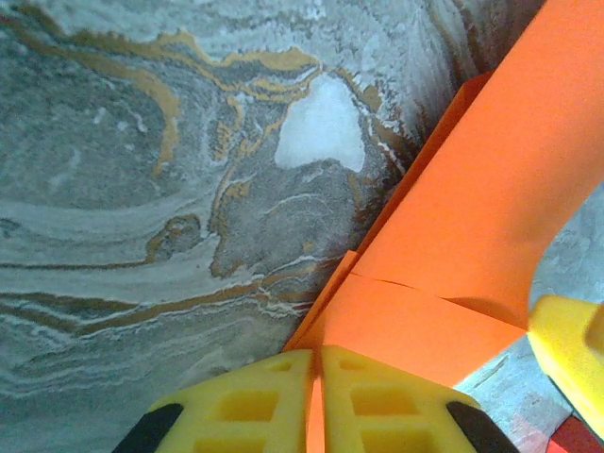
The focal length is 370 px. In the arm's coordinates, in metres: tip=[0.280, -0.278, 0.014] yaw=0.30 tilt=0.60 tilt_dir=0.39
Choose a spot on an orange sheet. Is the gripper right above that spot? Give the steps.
Orange sheet: at (472, 208)
Going straight down, the gripper lands at: (310, 364)
Gap right in the image ≈ 0.048 m
Gap up in the image ≈ 0.034 m
Image right, in the arm's axes = (cos(yaw), sin(yaw)) = (cos(0.30), sin(0.30)) = (0.955, 0.296)
Image up, in the arm's axes = (-sin(yaw), cos(yaw)) = (-0.296, 0.955)
Move = gap right × image right + gap up × image up = 0.048 × (0.955, 0.296) + 0.034 × (-0.296, 0.955) = (0.036, 0.047) m
New position = tip + move = (0.280, -0.278) + (0.036, 0.047) = (0.316, -0.231) m
Length of the move = √(0.036² + 0.047²) = 0.059 m
Lined up (within 0.02 m)? 0.059 ≥ 0.02, so no
